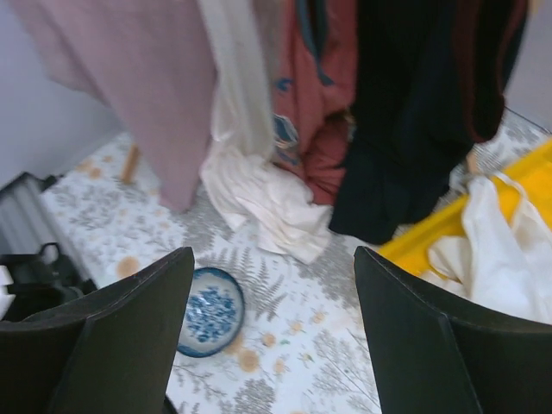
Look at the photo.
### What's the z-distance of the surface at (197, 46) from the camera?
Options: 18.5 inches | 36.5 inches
18.5 inches

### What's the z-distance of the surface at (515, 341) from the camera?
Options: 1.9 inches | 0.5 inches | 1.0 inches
1.9 inches

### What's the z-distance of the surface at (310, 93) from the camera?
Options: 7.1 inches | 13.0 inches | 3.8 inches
13.0 inches

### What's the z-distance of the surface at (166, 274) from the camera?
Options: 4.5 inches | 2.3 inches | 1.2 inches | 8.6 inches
4.5 inches

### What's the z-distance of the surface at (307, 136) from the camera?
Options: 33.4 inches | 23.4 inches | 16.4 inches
16.4 inches

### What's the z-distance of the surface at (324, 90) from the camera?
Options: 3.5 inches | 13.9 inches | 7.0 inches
13.9 inches

